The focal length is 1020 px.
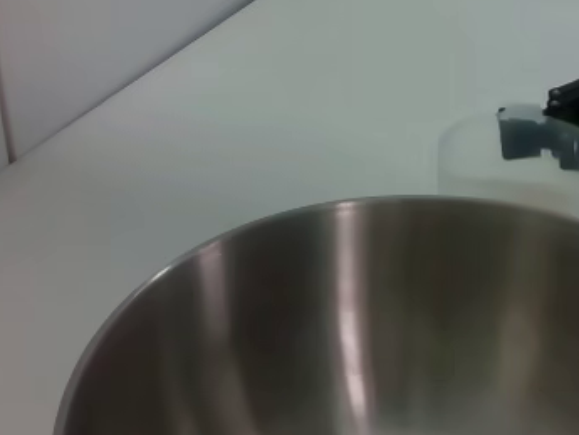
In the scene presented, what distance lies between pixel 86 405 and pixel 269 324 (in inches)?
3.62

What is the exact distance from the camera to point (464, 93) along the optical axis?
2.104ft

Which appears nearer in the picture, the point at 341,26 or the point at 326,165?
the point at 326,165

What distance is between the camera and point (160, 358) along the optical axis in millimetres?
318

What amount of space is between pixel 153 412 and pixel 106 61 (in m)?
0.350

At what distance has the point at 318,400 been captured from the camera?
376mm

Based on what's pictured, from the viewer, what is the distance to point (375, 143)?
58.7 cm

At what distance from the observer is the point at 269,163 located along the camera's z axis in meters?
0.567

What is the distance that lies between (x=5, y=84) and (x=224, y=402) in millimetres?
272

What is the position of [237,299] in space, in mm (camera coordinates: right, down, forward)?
(-18, 28, 347)

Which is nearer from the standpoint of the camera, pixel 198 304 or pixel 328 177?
pixel 198 304

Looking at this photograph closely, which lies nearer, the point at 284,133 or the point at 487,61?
the point at 284,133

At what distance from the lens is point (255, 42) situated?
70.6cm

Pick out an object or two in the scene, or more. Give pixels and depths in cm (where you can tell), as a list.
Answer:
- cup [519, 163]
- bowl [460, 408]: 38.5 cm

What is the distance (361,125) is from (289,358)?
0.868ft

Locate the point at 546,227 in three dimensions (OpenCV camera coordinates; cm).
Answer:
(9.2, 0.4, 36.5)

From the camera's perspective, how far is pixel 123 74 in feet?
2.115

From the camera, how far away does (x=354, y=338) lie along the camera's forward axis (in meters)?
0.379
